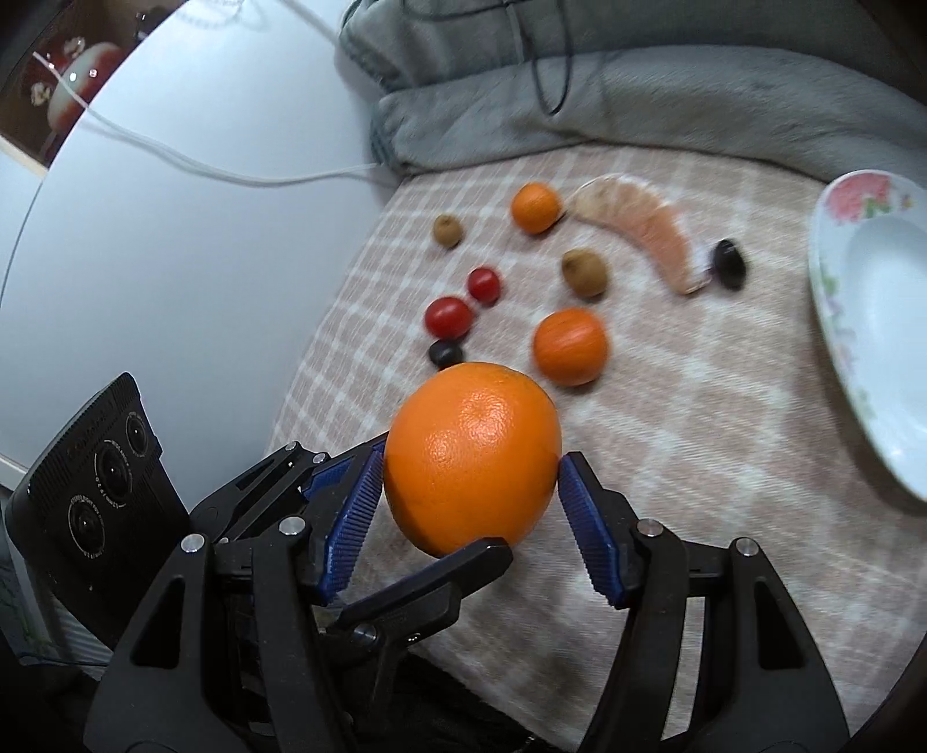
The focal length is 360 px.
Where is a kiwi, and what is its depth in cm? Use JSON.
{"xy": [584, 270], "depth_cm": 18.1}
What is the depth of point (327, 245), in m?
0.39
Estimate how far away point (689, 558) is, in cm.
6.3
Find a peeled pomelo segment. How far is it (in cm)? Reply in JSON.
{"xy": [626, 205], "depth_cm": 18.5}
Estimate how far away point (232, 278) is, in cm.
31.5
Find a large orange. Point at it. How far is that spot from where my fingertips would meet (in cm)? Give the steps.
Where the fingertips would meet: pixel (468, 464), depth ≈ 12.9 cm
Large orange: pixel (471, 456), depth ≈ 10.0 cm
Ahead = object depth - fingertip depth = 10.0 - 12.9 = -2.9 cm
Right of the fingertips ≈ 0.1 cm
Down from the fingertips ≈ -1.1 cm
Straight-line distance = √(ahead² + right² + down²) = √((-2.9)² + 0.1² + (-1.1)²) = 3.1 cm
